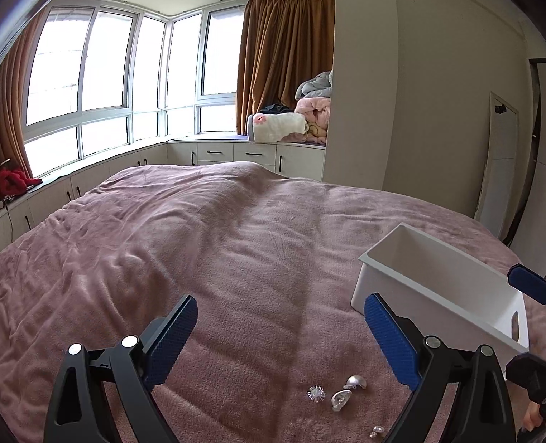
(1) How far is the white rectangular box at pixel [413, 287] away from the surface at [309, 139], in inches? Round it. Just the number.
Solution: 61
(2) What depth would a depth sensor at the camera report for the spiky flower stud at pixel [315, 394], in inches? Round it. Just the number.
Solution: 7
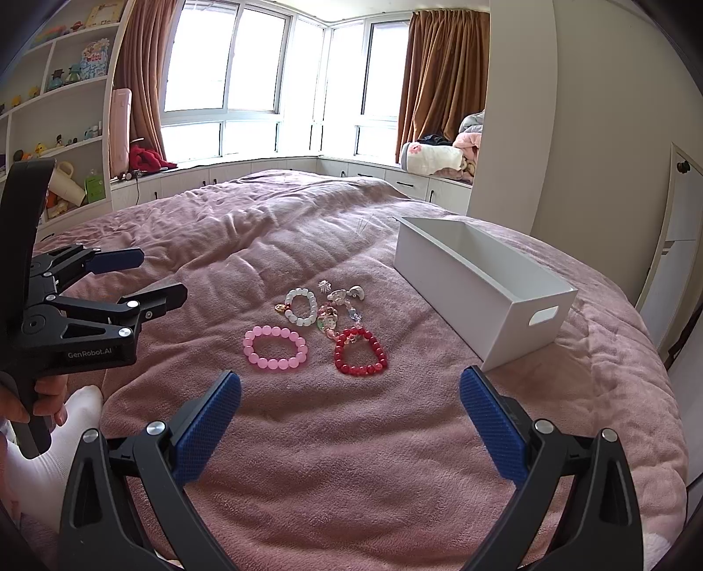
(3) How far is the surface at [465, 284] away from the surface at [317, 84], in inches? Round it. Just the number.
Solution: 129
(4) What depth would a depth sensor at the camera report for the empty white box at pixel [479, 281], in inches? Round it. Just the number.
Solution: 11
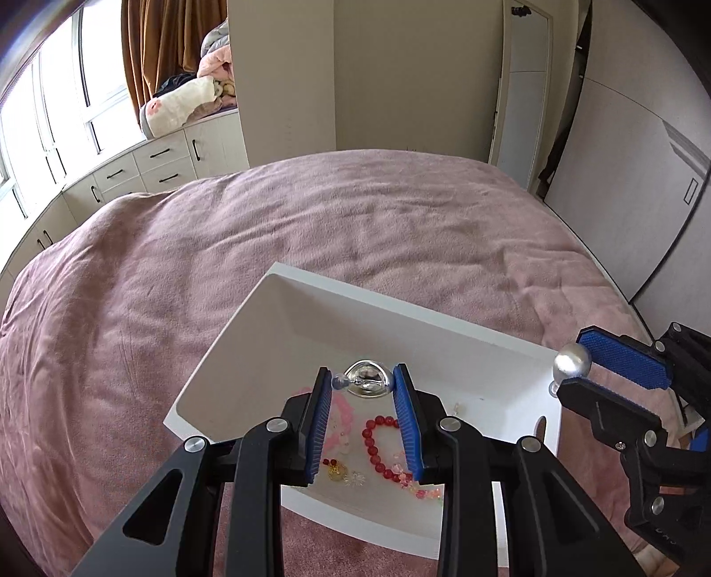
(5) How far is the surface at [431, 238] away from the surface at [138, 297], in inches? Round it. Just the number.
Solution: 18
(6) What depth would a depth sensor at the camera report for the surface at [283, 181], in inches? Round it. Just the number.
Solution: 20
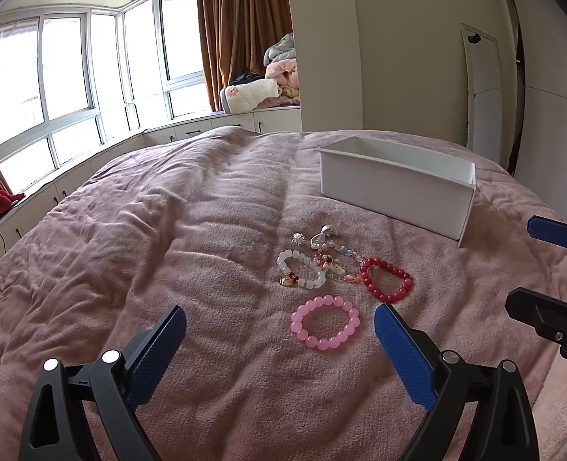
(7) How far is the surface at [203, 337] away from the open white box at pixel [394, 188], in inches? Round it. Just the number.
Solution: 14
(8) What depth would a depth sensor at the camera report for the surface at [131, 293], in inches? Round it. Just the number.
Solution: 10
